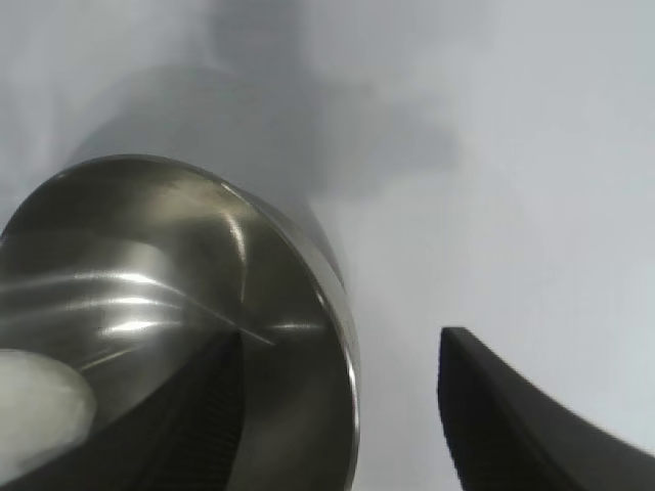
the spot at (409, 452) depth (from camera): 289 mm
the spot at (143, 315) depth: 303 mm
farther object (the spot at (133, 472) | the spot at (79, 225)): the spot at (79, 225)
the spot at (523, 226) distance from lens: 268 mm
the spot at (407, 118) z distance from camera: 280 mm
